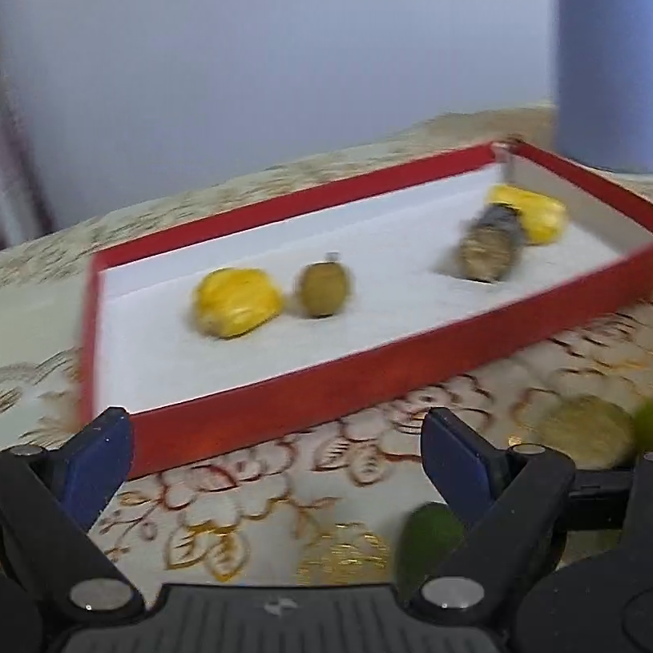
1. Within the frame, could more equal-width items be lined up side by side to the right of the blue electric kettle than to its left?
no
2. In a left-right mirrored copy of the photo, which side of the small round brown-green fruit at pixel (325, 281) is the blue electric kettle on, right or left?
left
